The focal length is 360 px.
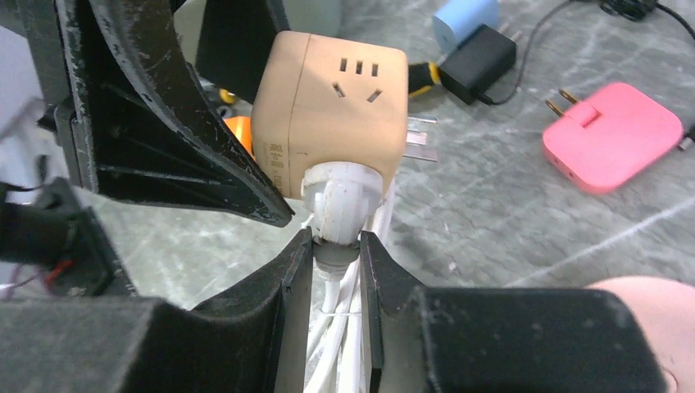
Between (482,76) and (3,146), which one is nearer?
(482,76)

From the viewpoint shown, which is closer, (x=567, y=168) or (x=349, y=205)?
(x=349, y=205)

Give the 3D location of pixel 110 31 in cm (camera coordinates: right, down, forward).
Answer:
(-5.3, -3.6, 7.7)

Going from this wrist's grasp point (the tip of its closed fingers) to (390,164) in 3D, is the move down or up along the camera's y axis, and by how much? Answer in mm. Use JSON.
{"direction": "up", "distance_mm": 30}

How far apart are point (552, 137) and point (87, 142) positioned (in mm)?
251

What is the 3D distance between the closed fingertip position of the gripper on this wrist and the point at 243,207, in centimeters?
4.7

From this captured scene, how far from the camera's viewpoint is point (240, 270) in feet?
1.04

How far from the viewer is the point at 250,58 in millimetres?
175

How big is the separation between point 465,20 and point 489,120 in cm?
7.7

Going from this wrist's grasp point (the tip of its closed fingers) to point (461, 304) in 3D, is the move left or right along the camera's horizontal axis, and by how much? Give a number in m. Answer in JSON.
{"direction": "right", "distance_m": 0.016}

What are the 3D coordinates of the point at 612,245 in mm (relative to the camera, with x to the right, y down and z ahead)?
(160, 31, 217)

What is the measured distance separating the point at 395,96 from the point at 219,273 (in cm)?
26.0

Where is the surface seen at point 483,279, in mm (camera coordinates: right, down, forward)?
(88, 57, 239)

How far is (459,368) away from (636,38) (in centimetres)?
31.4

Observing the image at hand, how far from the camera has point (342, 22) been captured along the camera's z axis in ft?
1.19

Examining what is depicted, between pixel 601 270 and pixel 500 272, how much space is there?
2.28 inches

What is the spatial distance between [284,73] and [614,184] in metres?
0.20

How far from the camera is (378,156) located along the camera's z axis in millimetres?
130

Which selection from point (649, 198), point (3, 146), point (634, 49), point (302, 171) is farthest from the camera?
point (3, 146)

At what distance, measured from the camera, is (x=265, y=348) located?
0.06 metres

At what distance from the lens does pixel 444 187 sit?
10.59 inches

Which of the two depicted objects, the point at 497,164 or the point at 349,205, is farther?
the point at 497,164

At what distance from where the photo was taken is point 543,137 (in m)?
0.24

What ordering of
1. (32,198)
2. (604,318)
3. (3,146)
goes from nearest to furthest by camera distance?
(604,318) < (32,198) < (3,146)

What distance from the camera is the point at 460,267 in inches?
9.74

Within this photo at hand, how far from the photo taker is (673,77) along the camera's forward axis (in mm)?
233

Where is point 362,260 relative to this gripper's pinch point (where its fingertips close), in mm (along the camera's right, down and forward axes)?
(9, 5, -21)
